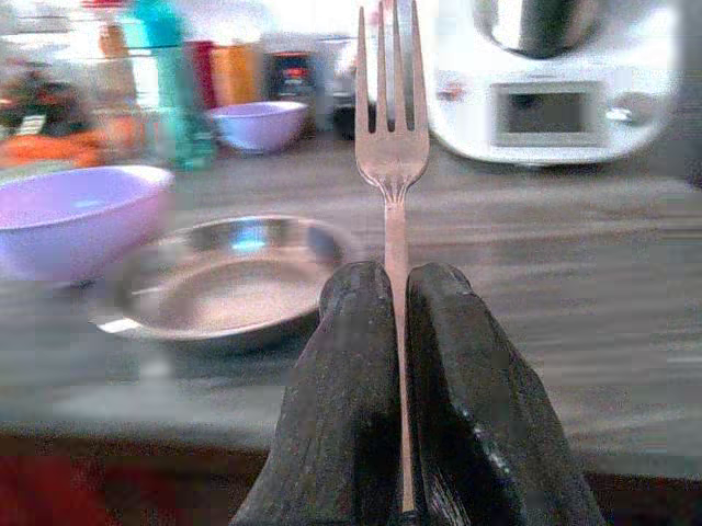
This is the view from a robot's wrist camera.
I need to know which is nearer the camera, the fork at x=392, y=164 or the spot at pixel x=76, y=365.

the fork at x=392, y=164

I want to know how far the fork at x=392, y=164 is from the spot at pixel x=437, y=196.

350 millimeters

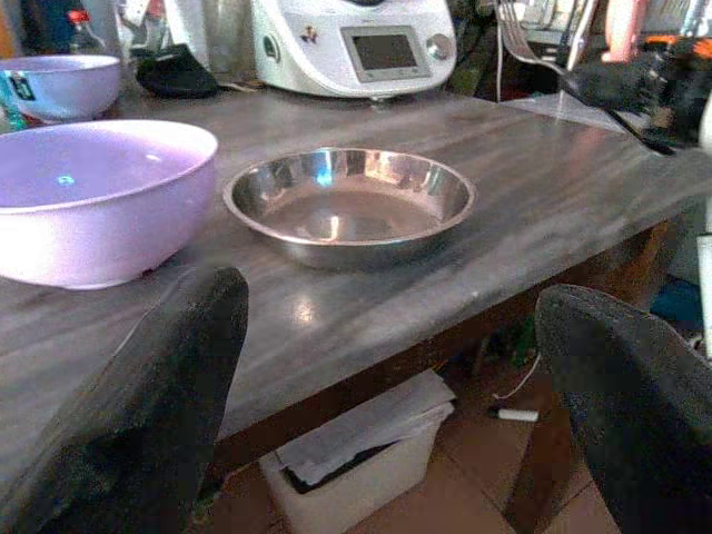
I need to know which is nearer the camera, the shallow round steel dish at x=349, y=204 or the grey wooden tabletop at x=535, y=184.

the shallow round steel dish

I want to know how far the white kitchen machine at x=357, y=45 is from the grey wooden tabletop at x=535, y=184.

351 millimeters

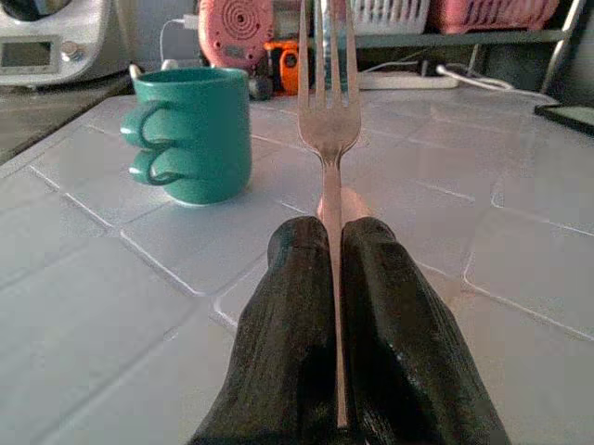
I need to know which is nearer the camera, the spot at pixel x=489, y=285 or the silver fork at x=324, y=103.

the silver fork at x=324, y=103

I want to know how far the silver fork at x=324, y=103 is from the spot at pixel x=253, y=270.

111 millimeters

